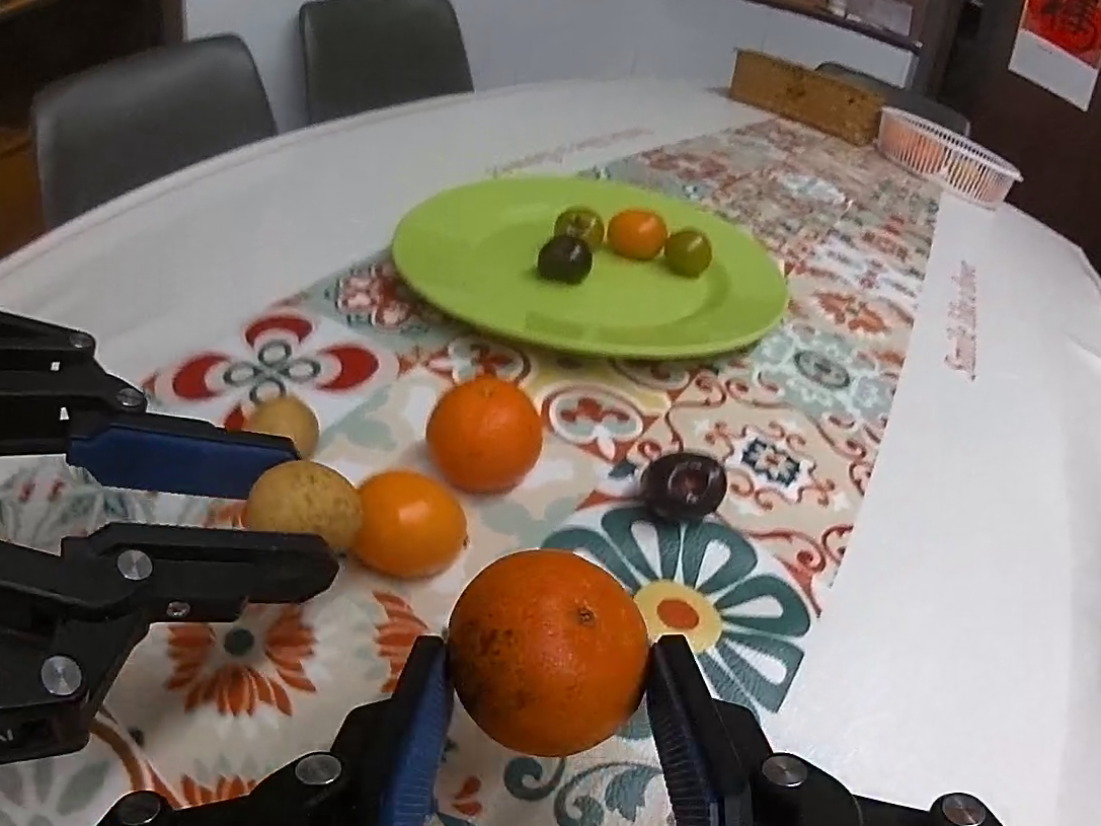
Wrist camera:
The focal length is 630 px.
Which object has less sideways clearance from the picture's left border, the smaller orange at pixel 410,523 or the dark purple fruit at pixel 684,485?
the smaller orange
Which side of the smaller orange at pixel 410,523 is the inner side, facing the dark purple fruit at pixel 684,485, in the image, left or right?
right
